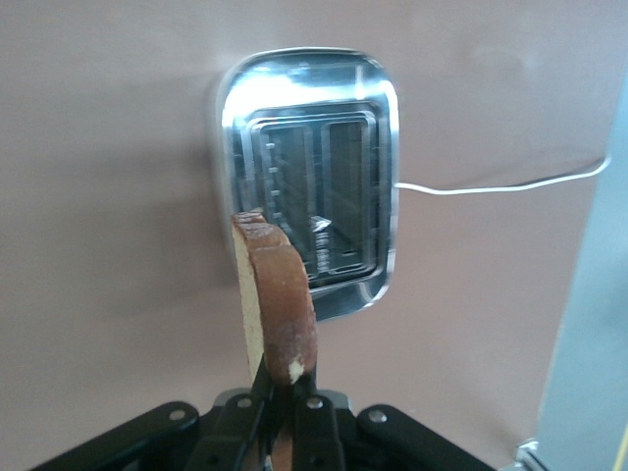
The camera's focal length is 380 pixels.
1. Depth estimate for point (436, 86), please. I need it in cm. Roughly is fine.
Close to 54 cm.
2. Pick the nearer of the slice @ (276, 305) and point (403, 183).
The nearer one is the slice @ (276, 305).
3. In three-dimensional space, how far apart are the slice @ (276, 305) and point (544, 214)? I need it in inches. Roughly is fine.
~28 in
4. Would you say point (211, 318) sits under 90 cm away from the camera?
Yes
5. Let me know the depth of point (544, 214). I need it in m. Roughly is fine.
It's roughly 0.69 m from the lens.
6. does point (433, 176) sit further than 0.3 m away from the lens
Yes
